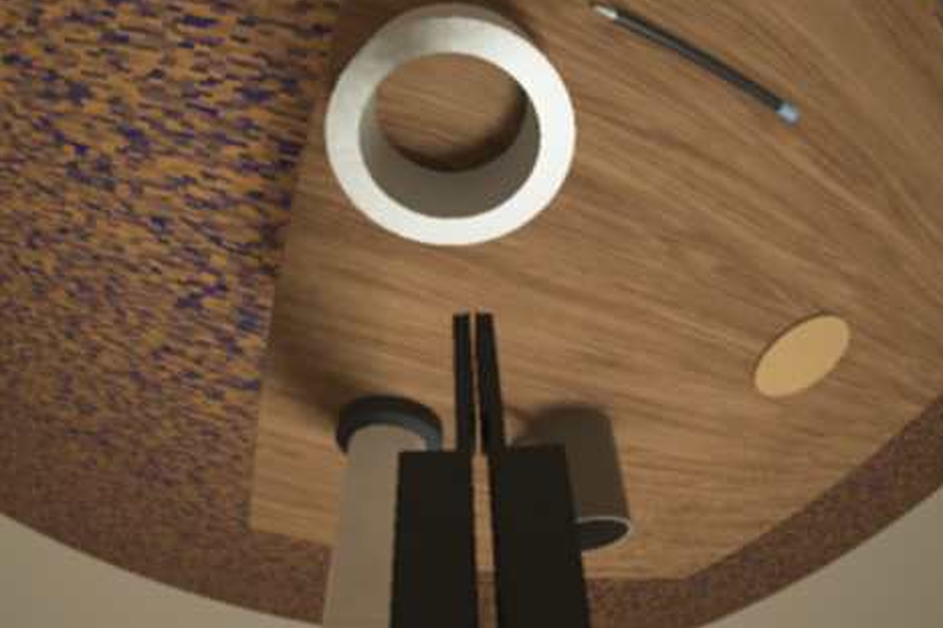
lateral delta fingertips to the pen
I need it in cm. Round it.
12 to the right

How far away is the coaster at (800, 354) from the hand's fingertips, in cm? Round it. Digits only.
36

How far forward along the gripper's pointing direction does the pen sit relative to the gripper's fingertips, in cm? Round it. Digits only.
14

How far ahead of the fingertips, along the approach axis, is the spot at (792, 356), in cm? Round it. Digits only.
13

Work out how far left or right the mug is from the claw. I need it in cm. Round it.
10 to the right

How far must you still advance to be level with the mug, in cm? Round it. Digits only.
8

